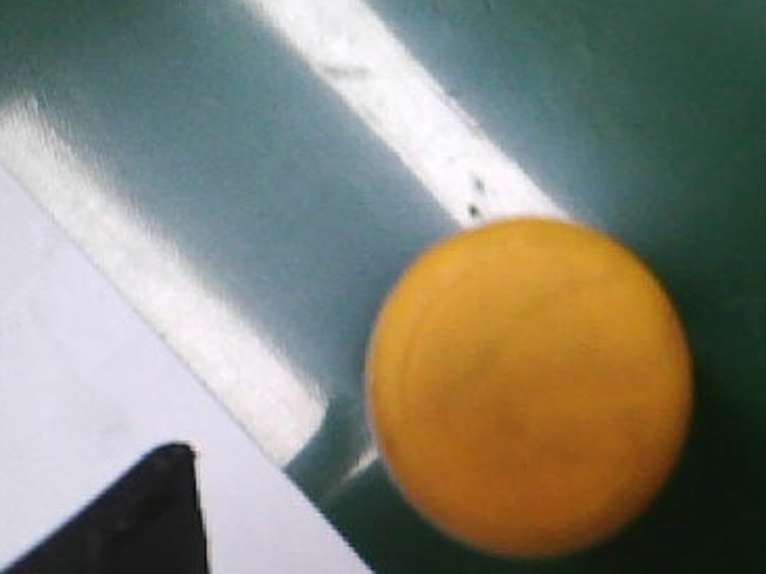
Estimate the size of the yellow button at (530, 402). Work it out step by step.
Real size ≈ 4.4 cm
Opposite edges: (530, 220), (530, 556)
Apparent size = 556 - 220 = 336 px
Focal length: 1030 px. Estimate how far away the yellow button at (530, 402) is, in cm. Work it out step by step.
Distance = focal length * real size / apparent size = 1030 * 4.4 / 336 = 13.5 cm
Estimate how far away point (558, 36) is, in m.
0.192
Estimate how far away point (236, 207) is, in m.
0.195
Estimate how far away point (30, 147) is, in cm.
19.8
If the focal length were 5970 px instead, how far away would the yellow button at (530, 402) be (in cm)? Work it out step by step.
Distance = focal length * real size / apparent size = 5970 * 4.4 / 336 = 78.2 cm
